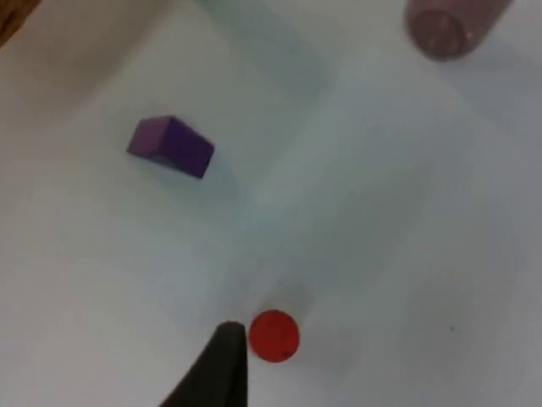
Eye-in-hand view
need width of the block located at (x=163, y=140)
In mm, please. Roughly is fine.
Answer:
Approximately 31 millimeters.
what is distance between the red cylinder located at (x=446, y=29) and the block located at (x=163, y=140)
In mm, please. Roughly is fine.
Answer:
I get 223 millimeters.
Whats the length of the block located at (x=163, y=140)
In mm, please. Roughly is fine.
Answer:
It's about 56 millimeters long.
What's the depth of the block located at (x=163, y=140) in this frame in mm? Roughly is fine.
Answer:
That's 337 millimeters.
